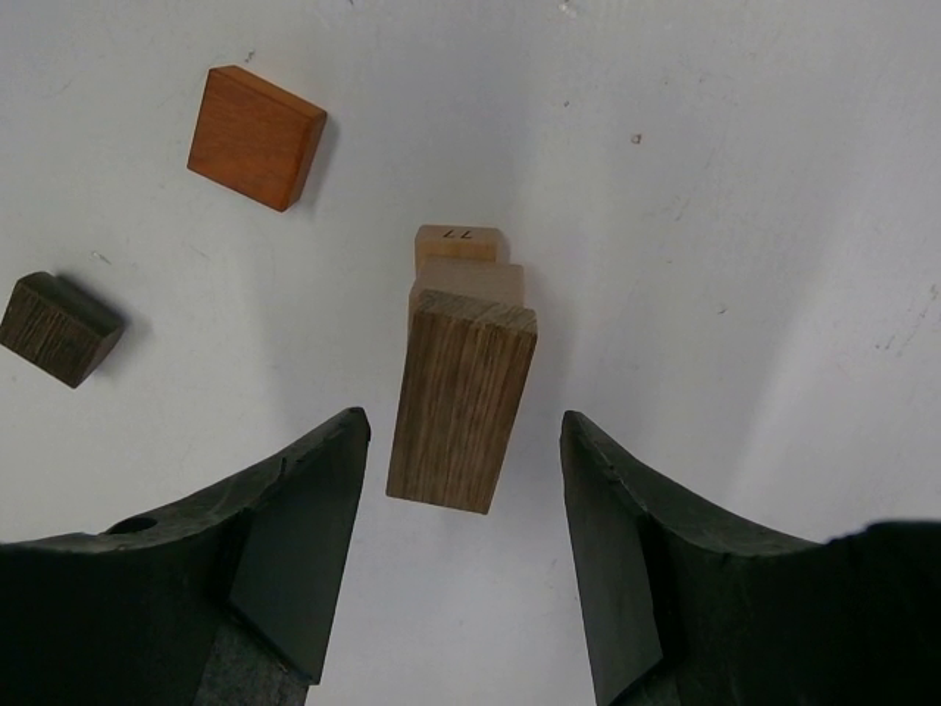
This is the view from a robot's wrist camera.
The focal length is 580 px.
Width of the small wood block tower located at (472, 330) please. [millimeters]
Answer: Roughly 29 mm.
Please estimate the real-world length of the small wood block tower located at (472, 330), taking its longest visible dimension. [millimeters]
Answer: Roughly 83 mm.
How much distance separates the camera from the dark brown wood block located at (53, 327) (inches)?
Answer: Roughly 7.5 in.
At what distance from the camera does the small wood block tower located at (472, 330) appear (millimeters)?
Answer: Roughly 134 mm.
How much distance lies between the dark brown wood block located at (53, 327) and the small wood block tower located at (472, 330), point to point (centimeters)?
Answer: Roughly 15.1 cm.
